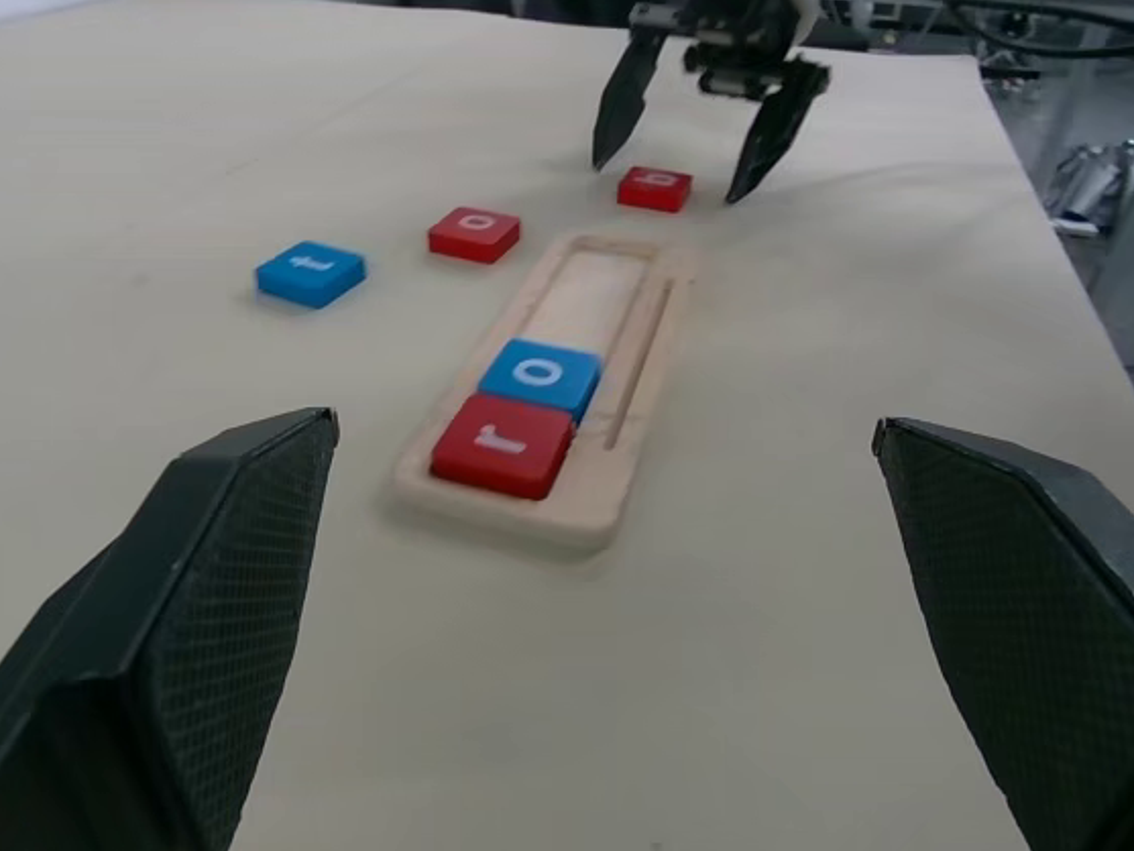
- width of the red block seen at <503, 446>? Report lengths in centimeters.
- ~3.4 cm
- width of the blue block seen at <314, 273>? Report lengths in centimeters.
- ~3.5 cm
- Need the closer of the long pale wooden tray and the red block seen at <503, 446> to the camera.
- The red block
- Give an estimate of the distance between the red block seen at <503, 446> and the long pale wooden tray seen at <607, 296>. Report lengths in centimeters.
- ~11.9 cm
